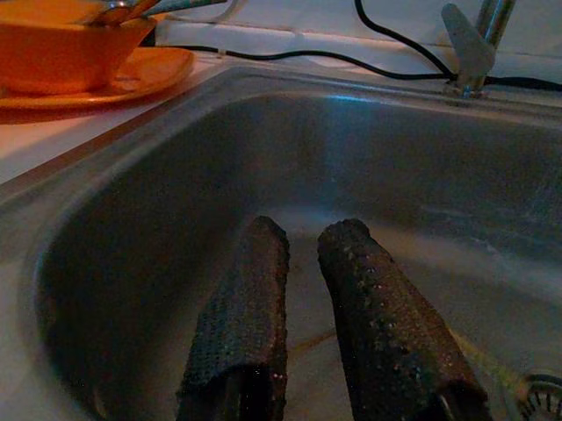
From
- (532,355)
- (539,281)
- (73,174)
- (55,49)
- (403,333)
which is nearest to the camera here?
(403,333)

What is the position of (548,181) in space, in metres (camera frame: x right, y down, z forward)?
(0.262, -0.026, 0.339)

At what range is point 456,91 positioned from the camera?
1.194ft

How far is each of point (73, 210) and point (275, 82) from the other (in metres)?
0.26

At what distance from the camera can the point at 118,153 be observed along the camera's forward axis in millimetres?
224

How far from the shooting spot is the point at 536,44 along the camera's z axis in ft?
1.23

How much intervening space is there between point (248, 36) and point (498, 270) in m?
0.41

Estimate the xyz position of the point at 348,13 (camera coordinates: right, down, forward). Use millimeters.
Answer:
(80, -226, 404)

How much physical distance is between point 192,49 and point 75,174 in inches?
12.86

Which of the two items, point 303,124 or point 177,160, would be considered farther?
point 303,124

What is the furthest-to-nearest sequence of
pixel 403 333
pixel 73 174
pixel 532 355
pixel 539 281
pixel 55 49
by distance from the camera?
pixel 539 281 > pixel 532 355 > pixel 55 49 > pixel 73 174 > pixel 403 333

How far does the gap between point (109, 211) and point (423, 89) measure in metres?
0.33

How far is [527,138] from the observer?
328 millimetres

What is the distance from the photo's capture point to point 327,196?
408mm

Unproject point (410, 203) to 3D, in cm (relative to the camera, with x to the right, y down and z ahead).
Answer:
(14.7, -0.7, 39.2)

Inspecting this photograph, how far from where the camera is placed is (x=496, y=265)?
0.39 meters

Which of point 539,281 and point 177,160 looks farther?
point 539,281

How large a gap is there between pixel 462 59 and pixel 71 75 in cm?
34.7

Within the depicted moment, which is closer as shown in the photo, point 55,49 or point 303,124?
point 55,49

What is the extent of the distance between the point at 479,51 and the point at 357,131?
13.0 cm

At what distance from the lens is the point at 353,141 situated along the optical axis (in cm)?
37.6

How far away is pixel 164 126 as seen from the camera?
0.27 metres

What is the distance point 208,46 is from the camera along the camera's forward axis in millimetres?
456
